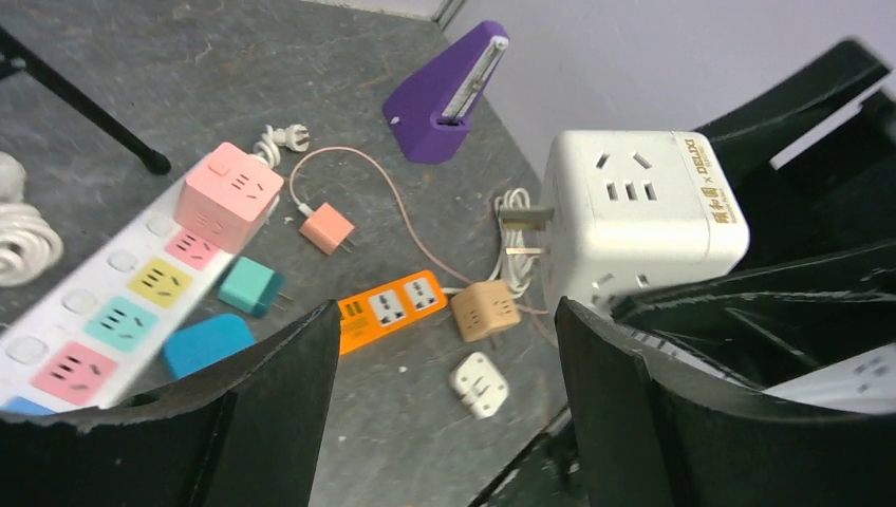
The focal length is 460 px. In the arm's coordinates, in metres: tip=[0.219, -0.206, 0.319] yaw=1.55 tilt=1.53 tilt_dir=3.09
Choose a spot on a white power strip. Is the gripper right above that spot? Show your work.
White power strip: pixel (79, 348)
Where the gripper would land: (231, 475)
Error right in the picture ≈ -0.124 m
Error up in the picture ≈ 0.062 m
Picture right, in the arm's axes = (cos(yaw), sin(yaw)) = (cos(1.55), sin(1.55)) = (0.021, 1.000)
Picture up, in the arm's axes = (-sin(yaw), cos(yaw)) = (-1.000, 0.021)
Move = error right × picture right + error up × picture up = -0.124 × (0.021, 1.000) + 0.062 × (-1.000, 0.021) = (-0.065, -0.123) m
New position = tip + move = (0.219, -0.206) + (-0.065, -0.123) = (0.154, -0.329) m
Length of the move = √((-0.065)² + (-0.123)²) = 0.139 m
Lined up (within 0.02 m)? 0.139 ≥ 0.02, so no
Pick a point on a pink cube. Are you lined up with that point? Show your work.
Pink cube: pixel (231, 187)
Where the gripper would land: (231, 475)
Error right in the picture ≈ -0.074 m
Error up in the picture ≈ 0.194 m
Picture right, in the arm's axes = (cos(yaw), sin(yaw)) = (cos(1.55), sin(1.55)) = (0.021, 1.000)
Picture up, in the arm's axes = (-sin(yaw), cos(yaw)) = (-1.000, 0.021)
Move = error right × picture right + error up × picture up = -0.074 × (0.021, 1.000) + 0.194 × (-1.000, 0.021) = (-0.196, -0.070) m
New position = tip + move = (0.219, -0.206) + (-0.196, -0.070) = (0.023, -0.276) m
Length of the move = √((-0.196)² + (-0.070)²) = 0.208 m
Lined up (within 0.02 m)? 0.208 ≥ 0.02, so no
